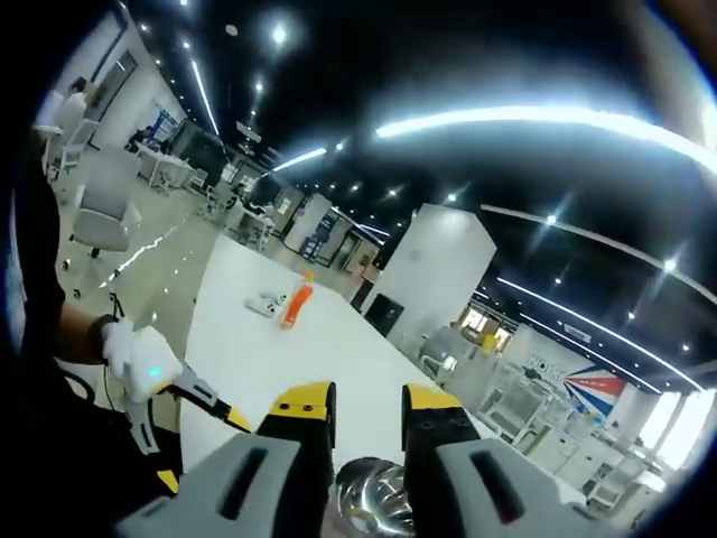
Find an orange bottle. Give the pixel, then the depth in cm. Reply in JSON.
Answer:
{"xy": [296, 300], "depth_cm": 81.3}

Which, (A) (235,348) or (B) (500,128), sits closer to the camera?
(A) (235,348)

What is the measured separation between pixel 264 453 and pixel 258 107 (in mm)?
5391

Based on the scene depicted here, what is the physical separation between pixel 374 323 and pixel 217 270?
2369 mm

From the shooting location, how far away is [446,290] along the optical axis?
3.20 m

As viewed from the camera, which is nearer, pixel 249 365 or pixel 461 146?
pixel 249 365

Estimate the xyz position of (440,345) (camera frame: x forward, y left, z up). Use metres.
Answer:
(2.475, -0.791, -0.836)

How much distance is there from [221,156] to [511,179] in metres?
7.43

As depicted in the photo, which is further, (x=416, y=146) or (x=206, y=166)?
(x=206, y=166)

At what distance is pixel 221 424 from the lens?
11.32 inches

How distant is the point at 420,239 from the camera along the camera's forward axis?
3532mm

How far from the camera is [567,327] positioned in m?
4.66

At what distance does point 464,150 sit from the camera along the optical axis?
236.4 centimetres

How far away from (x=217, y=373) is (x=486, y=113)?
7.033ft

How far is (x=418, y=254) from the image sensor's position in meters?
3.44

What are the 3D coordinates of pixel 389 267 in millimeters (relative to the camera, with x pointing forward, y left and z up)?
(3713, -301, 59)

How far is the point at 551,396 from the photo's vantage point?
1502 millimetres

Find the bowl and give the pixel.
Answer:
(374, 506)

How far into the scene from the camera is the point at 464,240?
3.12 metres
